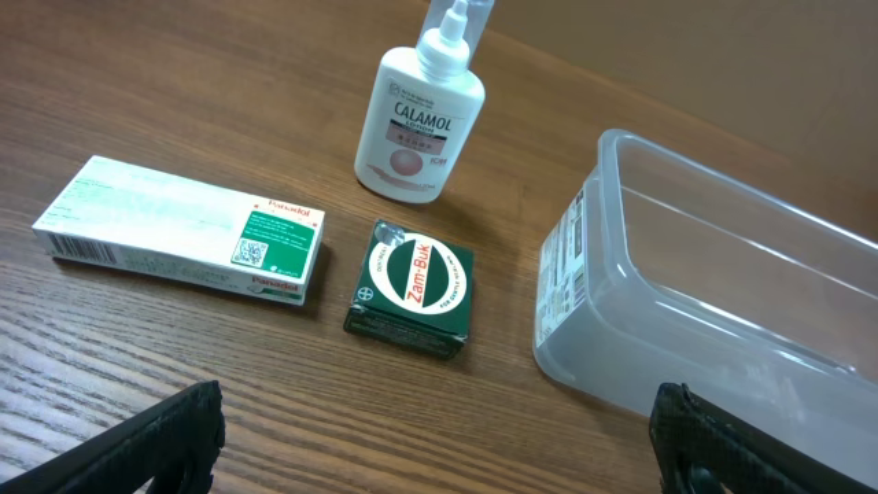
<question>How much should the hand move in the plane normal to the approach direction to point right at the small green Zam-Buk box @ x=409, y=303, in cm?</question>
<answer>To line the gripper up with the small green Zam-Buk box @ x=409, y=303 in its own frame, it should move 1.5 cm left and 5.4 cm down.</answer>
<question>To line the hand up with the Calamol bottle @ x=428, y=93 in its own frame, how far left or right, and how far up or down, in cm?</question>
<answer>Aligning the claw with the Calamol bottle @ x=428, y=93 in the tool frame takes 0.6 cm left and 4.1 cm up.</answer>
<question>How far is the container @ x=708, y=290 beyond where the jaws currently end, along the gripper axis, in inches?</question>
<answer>Ignoring sideways offset, the container @ x=708, y=290 is ahead of the fingertips along the tool axis by 8.5 in.</answer>
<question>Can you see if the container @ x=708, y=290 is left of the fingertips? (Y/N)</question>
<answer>N</answer>
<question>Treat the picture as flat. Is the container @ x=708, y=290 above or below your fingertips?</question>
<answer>The container @ x=708, y=290 appears above the fingertips in the picture.</answer>
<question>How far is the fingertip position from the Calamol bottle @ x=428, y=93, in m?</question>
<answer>Measured from the fingertips, the Calamol bottle @ x=428, y=93 is 0.189 m away.</answer>
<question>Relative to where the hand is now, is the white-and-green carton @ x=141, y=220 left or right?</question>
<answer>Relative to the end effector, the white-and-green carton @ x=141, y=220 falls on the left.</answer>
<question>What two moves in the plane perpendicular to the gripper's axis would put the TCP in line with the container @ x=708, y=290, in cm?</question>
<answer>In gripper coordinates, pointing the fingers straight at the container @ x=708, y=290 calls for a shift of 20.3 cm right and 10.3 cm down.</answer>
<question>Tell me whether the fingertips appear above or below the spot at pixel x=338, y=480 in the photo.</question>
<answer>In the photo, the fingertips are above the spot at pixel x=338, y=480.</answer>
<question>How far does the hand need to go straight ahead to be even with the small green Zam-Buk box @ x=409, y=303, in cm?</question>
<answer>The approach-axis offset between the TCP and the small green Zam-Buk box @ x=409, y=303 is 12.1 cm.</answer>
